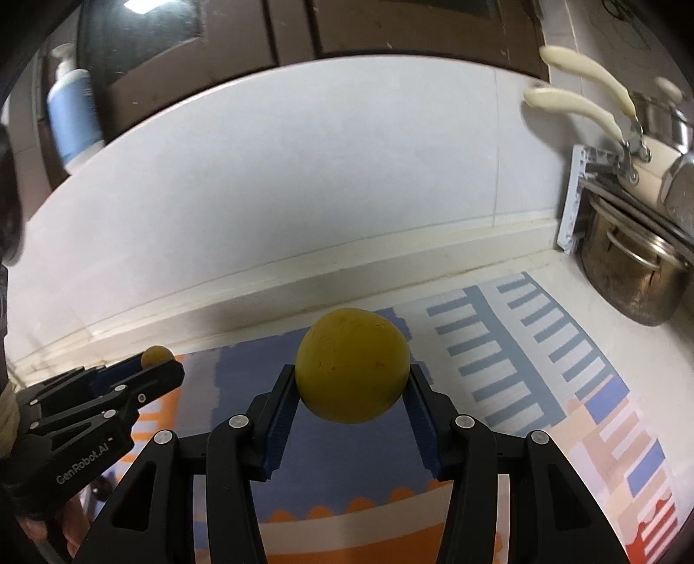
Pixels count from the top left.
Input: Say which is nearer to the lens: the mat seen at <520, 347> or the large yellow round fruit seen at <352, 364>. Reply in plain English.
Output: Looking at the mat seen at <520, 347> and the large yellow round fruit seen at <352, 364>, the camera sits closer to the large yellow round fruit.
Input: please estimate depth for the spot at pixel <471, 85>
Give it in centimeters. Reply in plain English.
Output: In this image, the depth of the spot at pixel <471, 85> is roughly 18.2 cm.
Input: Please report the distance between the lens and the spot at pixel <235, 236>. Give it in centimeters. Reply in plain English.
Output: Along the camera's viewing axis, the spot at pixel <235, 236> is 23.9 cm out.
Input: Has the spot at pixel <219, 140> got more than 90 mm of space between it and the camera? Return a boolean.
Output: True
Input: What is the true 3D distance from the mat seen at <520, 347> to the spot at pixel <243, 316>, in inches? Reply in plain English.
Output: Taking depth into account, the mat seen at <520, 347> and the spot at pixel <243, 316> are 11.3 in apart.
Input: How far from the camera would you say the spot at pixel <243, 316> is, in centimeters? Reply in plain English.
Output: The spot at pixel <243, 316> appears at a camera distance of 27.9 cm.
